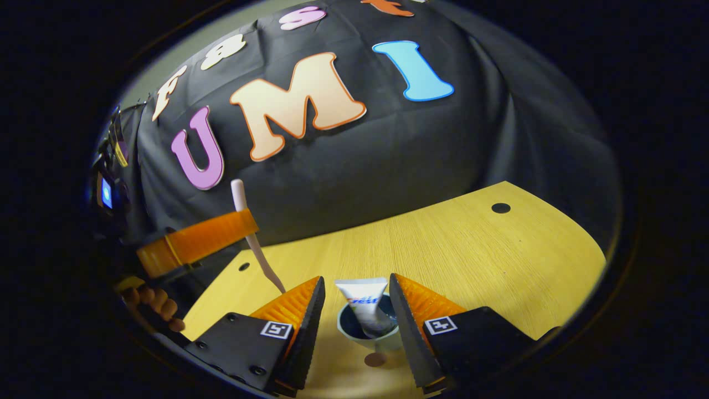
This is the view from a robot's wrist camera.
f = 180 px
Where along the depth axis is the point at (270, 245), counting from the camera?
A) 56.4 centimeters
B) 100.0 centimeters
A
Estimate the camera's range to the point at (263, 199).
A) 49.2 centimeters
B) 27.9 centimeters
A
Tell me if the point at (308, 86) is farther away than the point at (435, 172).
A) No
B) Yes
A
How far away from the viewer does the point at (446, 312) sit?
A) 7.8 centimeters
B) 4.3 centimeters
A
